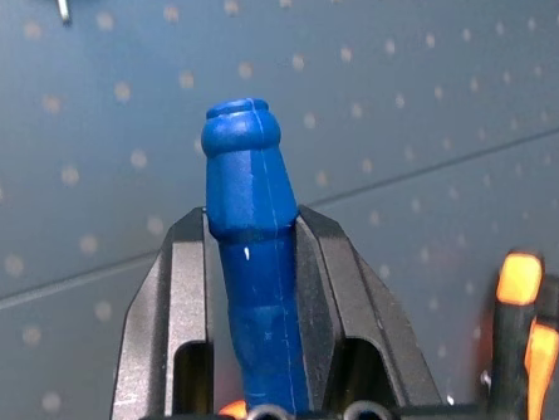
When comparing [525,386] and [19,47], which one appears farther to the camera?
[525,386]

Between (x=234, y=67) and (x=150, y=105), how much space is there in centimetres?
3.4

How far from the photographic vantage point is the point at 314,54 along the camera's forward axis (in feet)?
0.621

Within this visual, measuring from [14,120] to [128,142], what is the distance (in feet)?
0.113

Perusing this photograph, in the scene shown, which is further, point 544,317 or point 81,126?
point 544,317

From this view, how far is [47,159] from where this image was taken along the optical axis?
14.4cm

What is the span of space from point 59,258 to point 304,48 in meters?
0.115

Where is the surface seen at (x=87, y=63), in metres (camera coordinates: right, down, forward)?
(-0.060, -0.046, 0.150)

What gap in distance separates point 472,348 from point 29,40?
228mm

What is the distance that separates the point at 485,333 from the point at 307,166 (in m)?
0.131

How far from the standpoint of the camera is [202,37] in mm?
169

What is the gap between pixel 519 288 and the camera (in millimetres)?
238

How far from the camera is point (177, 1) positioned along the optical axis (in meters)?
0.165

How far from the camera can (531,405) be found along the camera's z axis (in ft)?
0.784

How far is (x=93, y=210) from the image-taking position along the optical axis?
0.151 meters

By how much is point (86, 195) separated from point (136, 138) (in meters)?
0.024

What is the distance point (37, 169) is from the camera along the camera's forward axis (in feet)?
0.468

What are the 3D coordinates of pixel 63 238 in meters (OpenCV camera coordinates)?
(-0.066, 0.009, 0.147)

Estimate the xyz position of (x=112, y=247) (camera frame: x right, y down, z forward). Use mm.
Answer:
(-53, 12, 153)

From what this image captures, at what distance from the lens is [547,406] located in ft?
0.882

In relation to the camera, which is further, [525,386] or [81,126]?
[525,386]
